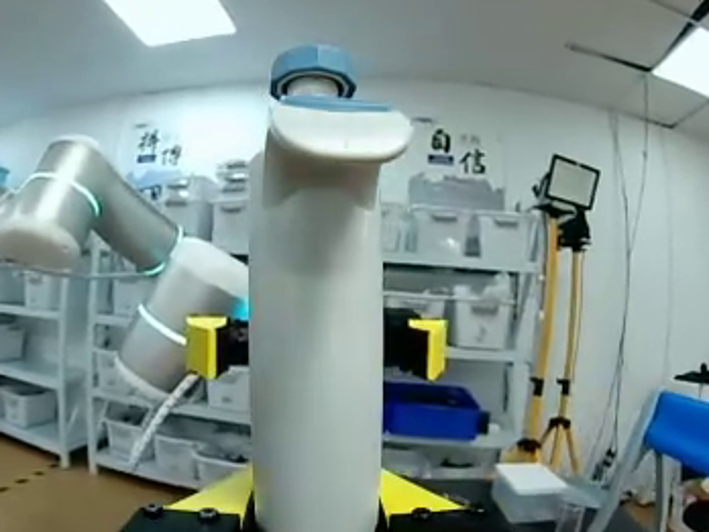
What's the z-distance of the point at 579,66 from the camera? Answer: ~7.1 ft.
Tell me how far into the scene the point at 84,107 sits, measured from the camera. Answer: ~9.4 ft.
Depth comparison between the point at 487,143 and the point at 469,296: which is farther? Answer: The point at 487,143.
